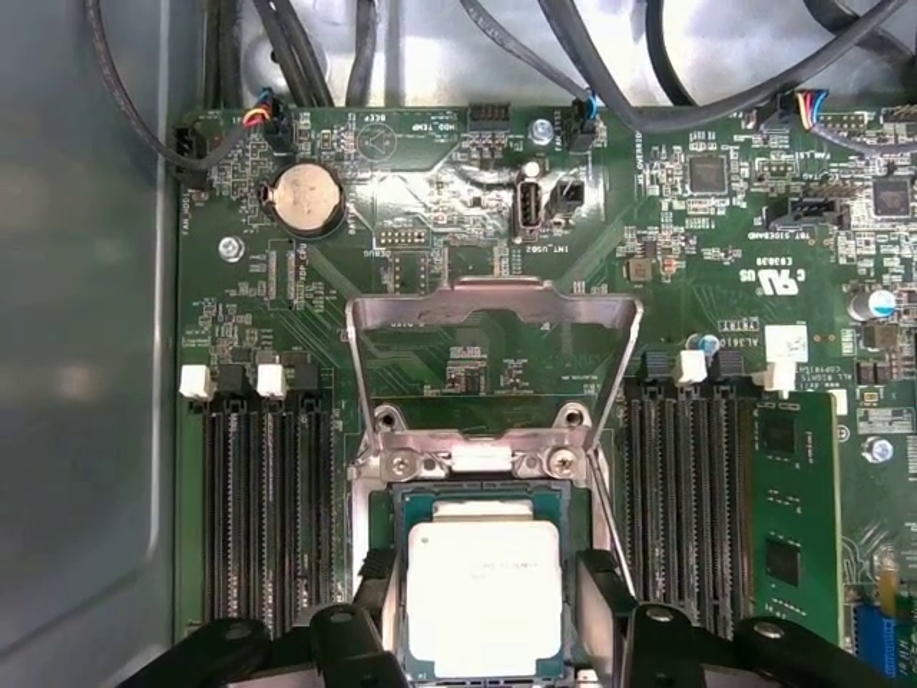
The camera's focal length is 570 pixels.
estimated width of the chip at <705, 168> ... 12 millimeters
